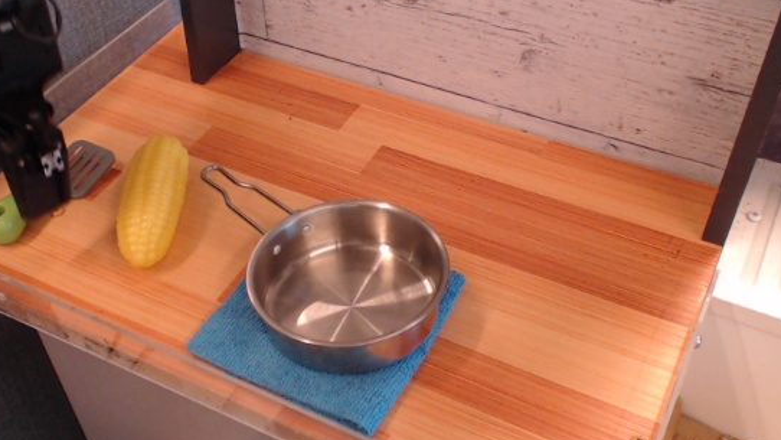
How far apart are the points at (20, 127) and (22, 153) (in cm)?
1.2
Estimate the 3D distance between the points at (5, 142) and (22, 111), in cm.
1.9
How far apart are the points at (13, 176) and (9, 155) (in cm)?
1.5
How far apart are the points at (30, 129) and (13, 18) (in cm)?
5.1
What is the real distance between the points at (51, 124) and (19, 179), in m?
0.030
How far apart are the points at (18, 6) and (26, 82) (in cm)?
3.7
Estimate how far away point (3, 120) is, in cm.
43.1
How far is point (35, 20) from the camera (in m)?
0.416
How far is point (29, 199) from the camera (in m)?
0.432
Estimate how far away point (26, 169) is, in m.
0.419
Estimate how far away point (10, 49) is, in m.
0.413
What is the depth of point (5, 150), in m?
0.411
